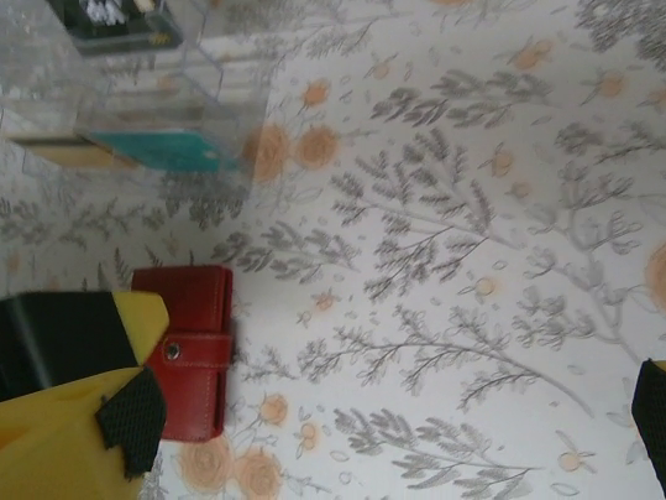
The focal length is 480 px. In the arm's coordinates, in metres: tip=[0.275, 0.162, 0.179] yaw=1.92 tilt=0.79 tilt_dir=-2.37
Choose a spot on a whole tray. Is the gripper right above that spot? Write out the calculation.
Whole tray: pixel (230, 92)
Where the gripper would land: (521, 353)
Gap right in the image ≈ -0.190 m
Gap up in the image ≈ 0.181 m
Image right, in the arm's axes = (cos(yaw), sin(yaw)) = (cos(1.92), sin(1.92)) = (-0.342, 0.940)
Image up, in the arm's axes = (-sin(yaw), cos(yaw)) = (-0.940, -0.342)
Move = gap right × image right + gap up × image up = -0.190 × (-0.342, 0.940) + 0.181 × (-0.940, -0.342) = (-0.105, -0.241) m
Target = tip + move = (0.275, 0.162) + (-0.105, -0.241) = (0.170, -0.079) m
Distance to move = √((-0.105)² + (-0.241)²) = 0.263 m
Lined up (within 0.02 m)? 0.263 ≥ 0.02, so no
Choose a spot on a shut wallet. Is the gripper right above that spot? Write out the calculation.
Shut wallet: pixel (187, 352)
Where the gripper would land: (521, 353)
Gap right in the image ≈ -0.192 m
Gap up in the image ≈ 0.001 m
Image right, in the arm's axes = (cos(yaw), sin(yaw)) = (cos(1.92), sin(1.92)) = (-0.342, 0.940)
Image up, in the arm's axes = (-sin(yaw), cos(yaw)) = (-0.940, -0.342)
Move = gap right × image right + gap up × image up = -0.192 × (-0.342, 0.940) + 0.001 × (-0.940, -0.342) = (0.065, -0.181) m
Target = tip + move = (0.275, 0.162) + (0.065, -0.181) = (0.340, -0.019) m
Distance to move = √(0.065² + (-0.181)²) = 0.192 m
Lined up (within 0.02 m)? 0.192 ≥ 0.02, so no
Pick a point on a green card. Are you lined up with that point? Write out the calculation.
Green card: pixel (162, 147)
Where the gripper would land: (521, 353)
Gap right in the image ≈ -0.209 m
Gap up in the image ≈ 0.127 m
Image right, in the arm's axes = (cos(yaw), sin(yaw)) = (cos(1.92), sin(1.92)) = (-0.342, 0.940)
Image up, in the arm's axes = (-sin(yaw), cos(yaw)) = (-0.940, -0.342)
Move = gap right × image right + gap up × image up = -0.209 × (-0.342, 0.940) + 0.127 × (-0.940, -0.342) = (-0.048, -0.240) m
Target = tip + move = (0.275, 0.162) + (-0.048, -0.240) = (0.227, -0.078) m
Distance to move = √((-0.048)² + (-0.240)²) = 0.245 m
Lined up (within 0.02 m)? 0.245 ≥ 0.02, so no
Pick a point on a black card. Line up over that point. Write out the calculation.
Black card: pixel (104, 3)
Where the gripper would land: (521, 353)
Gap right in the image ≈ -0.204 m
Gap up in the image ≈ 0.196 m
Image right, in the arm's axes = (cos(yaw), sin(yaw)) = (cos(1.92), sin(1.92)) = (-0.342, 0.940)
Image up, in the arm's axes = (-sin(yaw), cos(yaw)) = (-0.940, -0.342)
Move = gap right × image right + gap up × image up = -0.204 × (-0.342, 0.940) + 0.196 × (-0.940, -0.342) = (-0.114, -0.259) m
Target = tip + move = (0.275, 0.162) + (-0.114, -0.259) = (0.161, -0.097) m
Distance to move = √((-0.114)² + (-0.259)²) = 0.283 m
Lined up before moving (within 0.02 m)? 0.283 ≥ 0.02, so no
